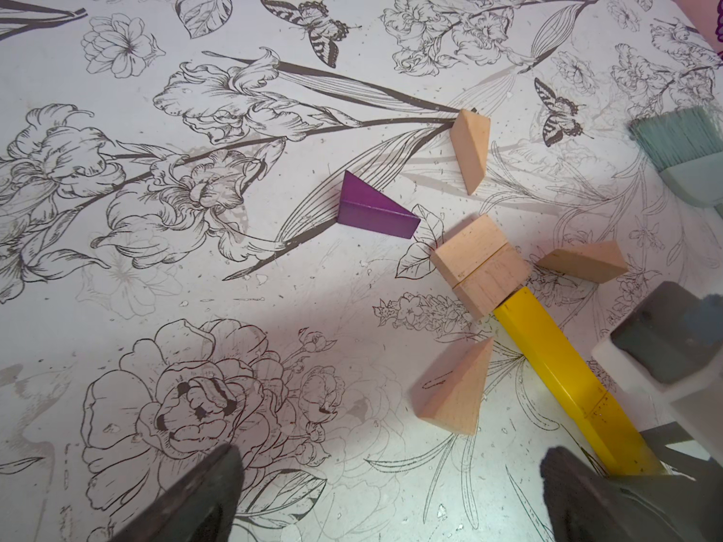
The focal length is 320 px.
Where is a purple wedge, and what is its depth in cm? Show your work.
Location: (372, 209)
Edge pixels: (340, 196), (413, 213)
Apparent size = √((413 - 340)² + (213 - 196)²) = 75 px
True size ≈ 5.2 cm
Depth = focal length × true size / apparent size = 320 × 5.2 / 75 = 22.2 cm
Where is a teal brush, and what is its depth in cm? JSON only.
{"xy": [686, 164], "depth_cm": 35.8}
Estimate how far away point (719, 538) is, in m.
0.141
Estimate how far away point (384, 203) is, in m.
0.228
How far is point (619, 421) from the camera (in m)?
0.230
